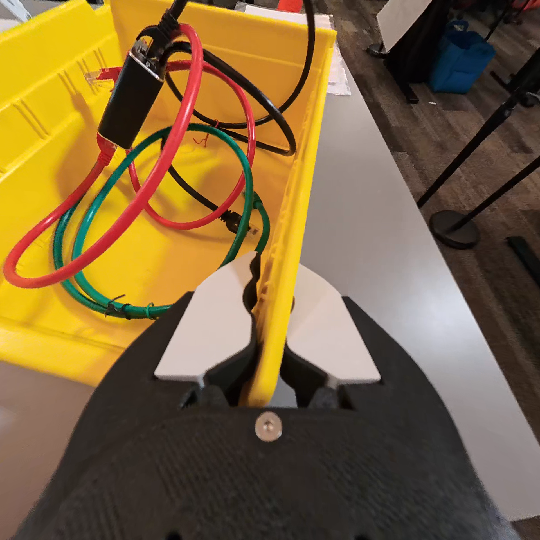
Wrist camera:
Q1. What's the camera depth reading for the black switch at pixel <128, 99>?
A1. 13.9 cm

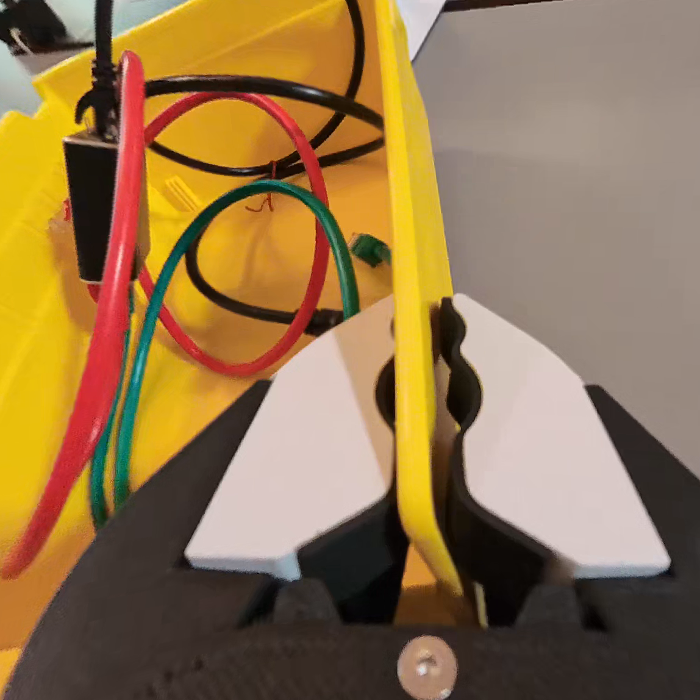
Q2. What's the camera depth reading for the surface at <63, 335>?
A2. 26.0 cm

